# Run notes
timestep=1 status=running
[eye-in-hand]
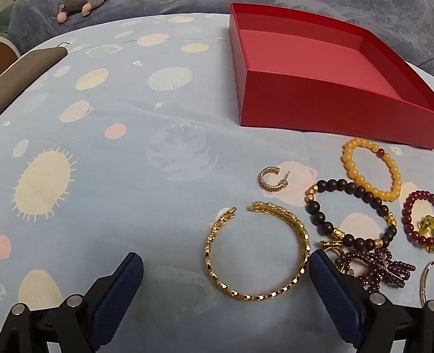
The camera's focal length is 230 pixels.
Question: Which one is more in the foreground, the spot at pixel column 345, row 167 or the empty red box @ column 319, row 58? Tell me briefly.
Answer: Pretty sure it's the spot at pixel column 345, row 167.

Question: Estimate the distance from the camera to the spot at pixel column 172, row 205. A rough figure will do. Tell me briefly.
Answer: Its depth is about 14 cm.

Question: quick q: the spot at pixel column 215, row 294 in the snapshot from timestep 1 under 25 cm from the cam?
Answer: Yes

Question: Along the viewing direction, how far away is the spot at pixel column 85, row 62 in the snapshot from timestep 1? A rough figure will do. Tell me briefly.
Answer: Somewhere near 26 cm.

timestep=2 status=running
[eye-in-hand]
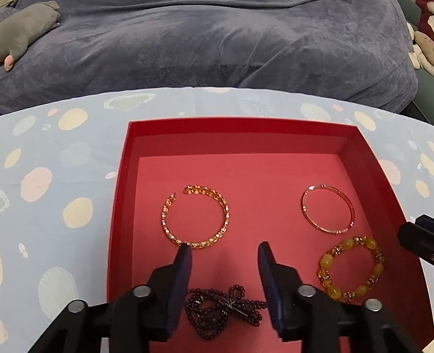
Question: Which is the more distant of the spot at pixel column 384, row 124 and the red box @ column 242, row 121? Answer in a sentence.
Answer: The spot at pixel column 384, row 124 is the more distant one.

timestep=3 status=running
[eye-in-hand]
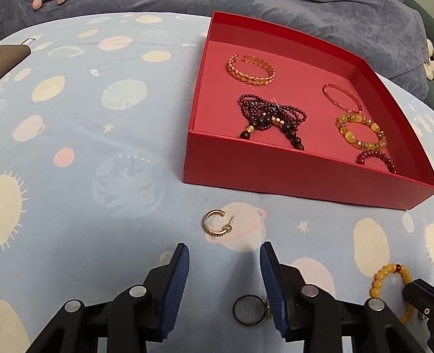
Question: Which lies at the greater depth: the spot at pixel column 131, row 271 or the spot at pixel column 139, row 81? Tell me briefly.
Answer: The spot at pixel column 139, row 81, it's more distant.

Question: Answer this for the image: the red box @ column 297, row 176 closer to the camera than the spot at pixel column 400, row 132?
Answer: Yes

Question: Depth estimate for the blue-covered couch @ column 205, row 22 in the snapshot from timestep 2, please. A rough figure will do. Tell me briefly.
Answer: Looks like 64 cm.

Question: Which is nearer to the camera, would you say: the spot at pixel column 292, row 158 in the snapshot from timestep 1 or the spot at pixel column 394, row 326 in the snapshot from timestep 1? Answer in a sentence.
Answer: That would be the spot at pixel column 394, row 326 in the snapshot from timestep 1.

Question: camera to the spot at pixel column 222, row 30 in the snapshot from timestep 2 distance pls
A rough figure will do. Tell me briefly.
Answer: I'd say 63 cm.

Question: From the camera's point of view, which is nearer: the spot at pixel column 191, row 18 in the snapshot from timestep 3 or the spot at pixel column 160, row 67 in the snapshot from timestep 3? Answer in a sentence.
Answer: The spot at pixel column 160, row 67 in the snapshot from timestep 3 sits closer.

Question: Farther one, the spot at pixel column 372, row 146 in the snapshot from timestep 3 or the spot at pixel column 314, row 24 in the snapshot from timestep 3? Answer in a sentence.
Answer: That's the spot at pixel column 314, row 24 in the snapshot from timestep 3.

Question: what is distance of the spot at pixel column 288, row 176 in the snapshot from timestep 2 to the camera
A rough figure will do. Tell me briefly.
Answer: That's 23 cm.

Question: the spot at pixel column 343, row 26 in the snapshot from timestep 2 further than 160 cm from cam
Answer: No

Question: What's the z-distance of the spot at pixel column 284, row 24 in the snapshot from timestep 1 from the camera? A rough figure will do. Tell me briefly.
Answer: 29 cm from the camera.

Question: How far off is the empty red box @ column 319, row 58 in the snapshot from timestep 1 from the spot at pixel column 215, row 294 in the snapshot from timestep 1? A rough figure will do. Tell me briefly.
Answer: That's roughly 31 cm.

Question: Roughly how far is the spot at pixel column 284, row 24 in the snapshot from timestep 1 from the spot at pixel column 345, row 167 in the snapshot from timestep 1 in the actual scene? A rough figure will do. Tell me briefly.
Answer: Somewhere around 26 cm.

